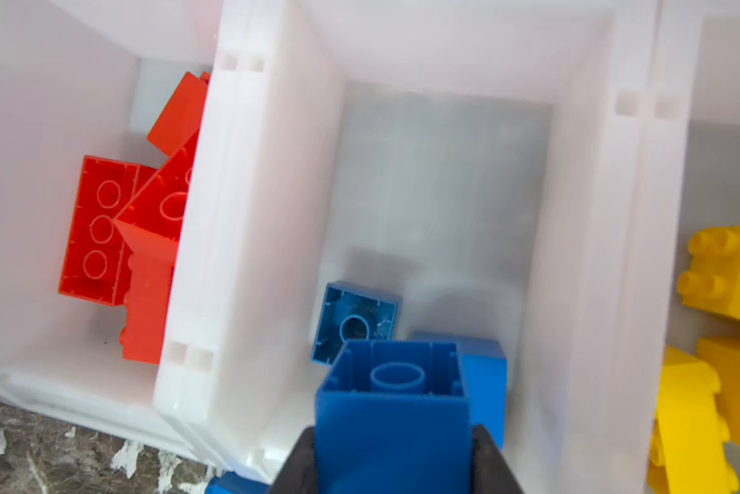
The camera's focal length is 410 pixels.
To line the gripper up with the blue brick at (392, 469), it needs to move 0.001 m right.
